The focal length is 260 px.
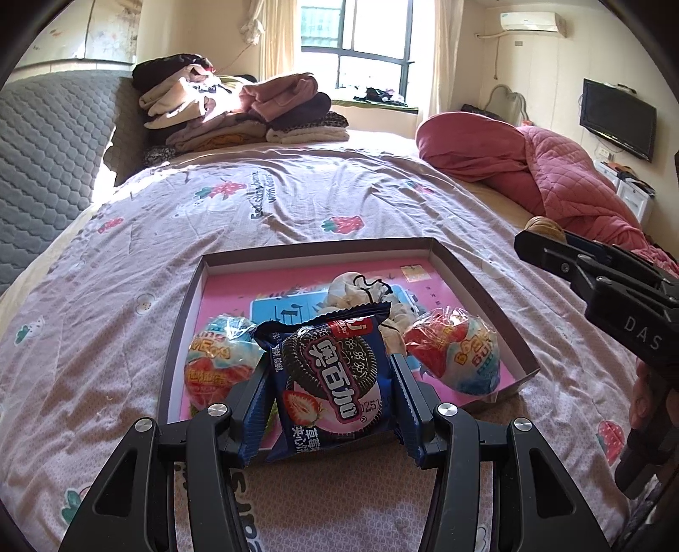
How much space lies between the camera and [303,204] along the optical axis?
45.4cm

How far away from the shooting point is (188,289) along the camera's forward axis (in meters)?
0.236

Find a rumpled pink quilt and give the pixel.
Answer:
[551,169]

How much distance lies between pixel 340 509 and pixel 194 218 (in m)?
0.462

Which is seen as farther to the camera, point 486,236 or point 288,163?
point 288,163

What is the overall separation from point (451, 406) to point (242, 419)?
0.068 metres

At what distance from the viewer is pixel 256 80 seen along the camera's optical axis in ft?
5.936

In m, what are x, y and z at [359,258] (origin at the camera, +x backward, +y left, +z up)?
(-0.326, -0.030, 0.041)

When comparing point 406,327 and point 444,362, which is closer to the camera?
point 444,362

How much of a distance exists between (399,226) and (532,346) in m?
0.279

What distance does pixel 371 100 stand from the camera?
7.646ft

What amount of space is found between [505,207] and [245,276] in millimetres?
671

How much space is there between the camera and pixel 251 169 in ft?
1.985

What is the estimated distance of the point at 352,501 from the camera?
0.126 metres

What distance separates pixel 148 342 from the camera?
0.688 ft

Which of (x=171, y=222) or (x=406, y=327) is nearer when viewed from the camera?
(x=406, y=327)

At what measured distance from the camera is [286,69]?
1.729 meters

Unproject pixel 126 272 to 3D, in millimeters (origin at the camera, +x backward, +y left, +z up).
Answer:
(-286, 298, 27)
